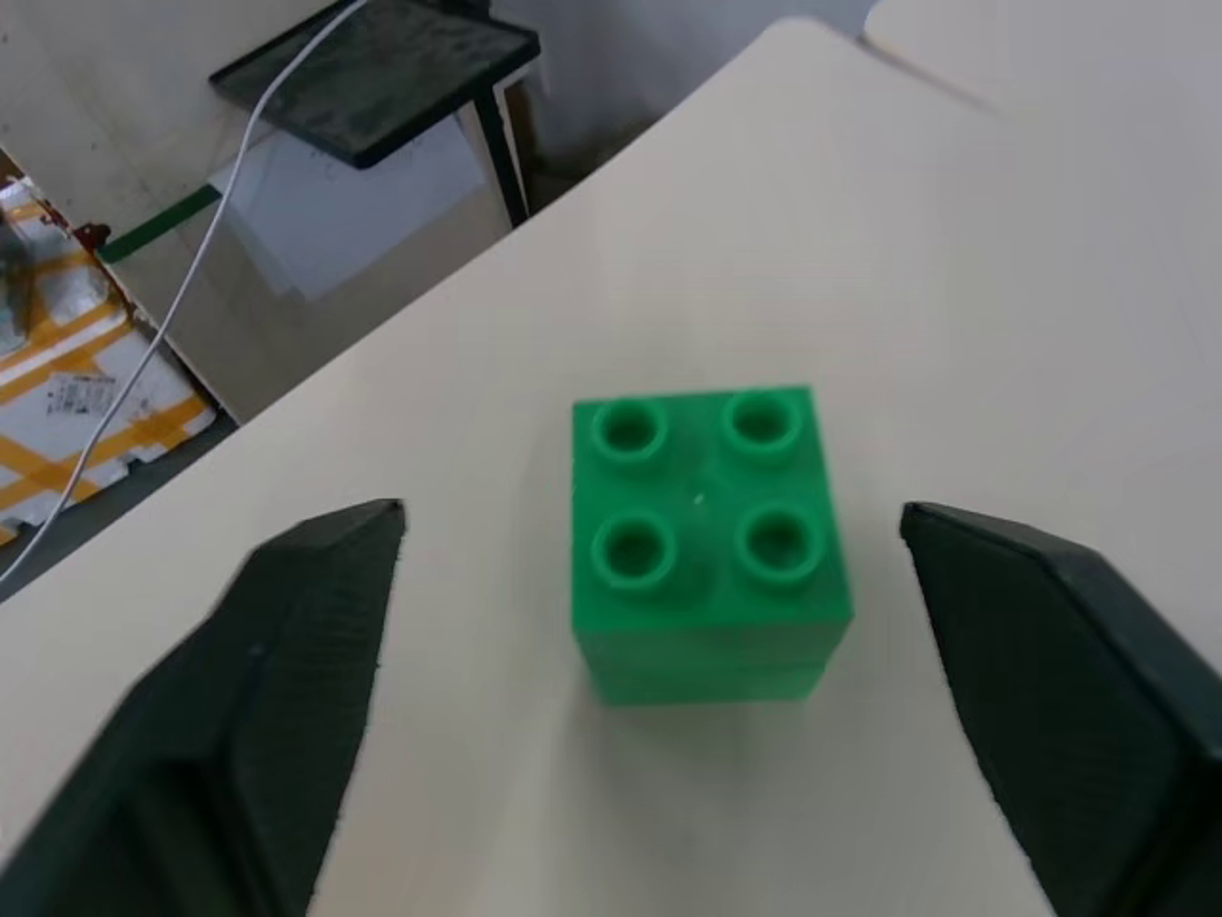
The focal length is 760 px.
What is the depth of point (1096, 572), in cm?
7.1
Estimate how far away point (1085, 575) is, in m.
0.070
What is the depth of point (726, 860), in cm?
10.6
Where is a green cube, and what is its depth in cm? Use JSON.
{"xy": [711, 543], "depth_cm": 9.1}
